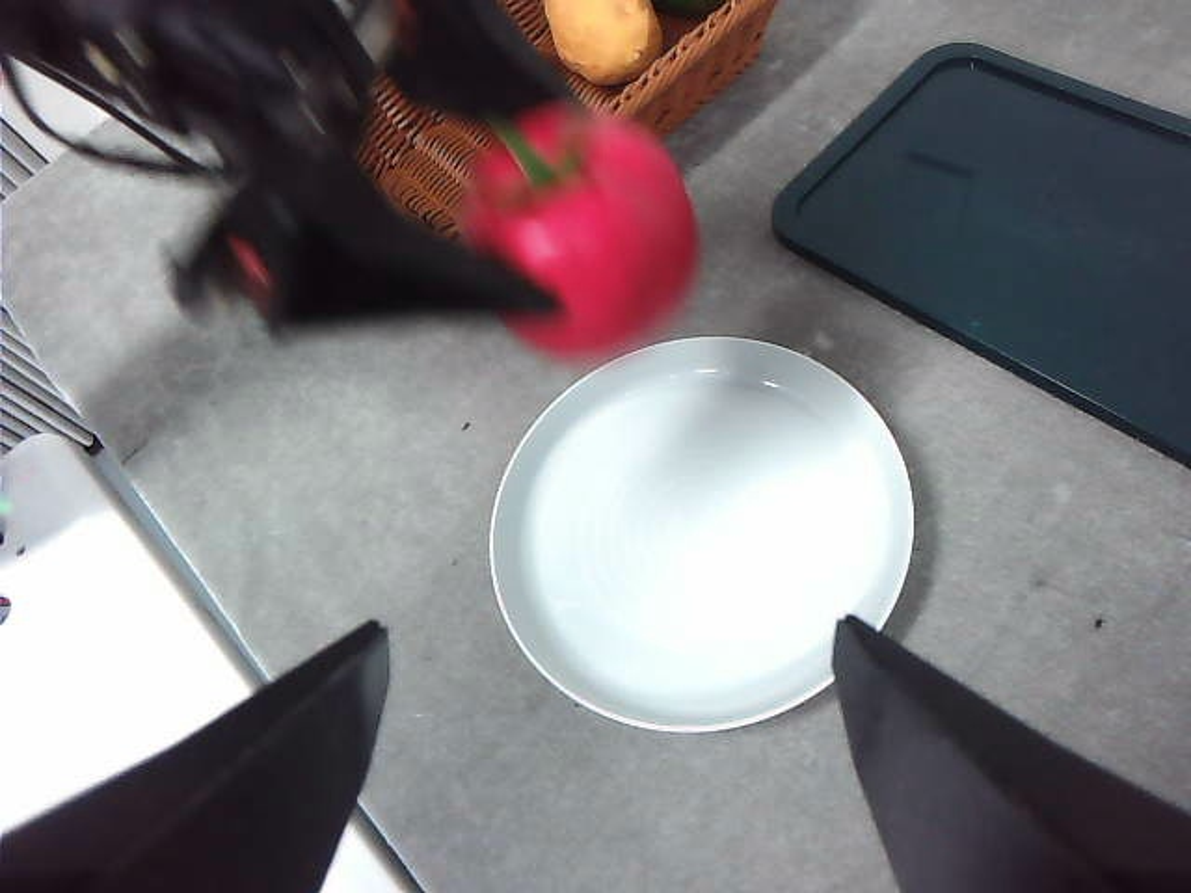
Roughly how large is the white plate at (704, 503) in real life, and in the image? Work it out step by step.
Actual size ~ 18.3 cm
Edges: (492, 533), (910, 533)
Size in pixels = 910 - 492 = 418 px
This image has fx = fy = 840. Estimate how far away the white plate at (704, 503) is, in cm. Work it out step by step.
Depth = focal length * actual size / size in pixels = 840 * 18.3 / 418 = 36.8 cm
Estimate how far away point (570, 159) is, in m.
0.226
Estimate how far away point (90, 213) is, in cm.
63.3
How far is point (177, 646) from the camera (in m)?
0.426
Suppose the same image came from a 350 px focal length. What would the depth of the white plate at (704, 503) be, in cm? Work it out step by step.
Depth = focal length * actual size / size in pixels = 350 * 18.3 / 418 = 15.3 cm
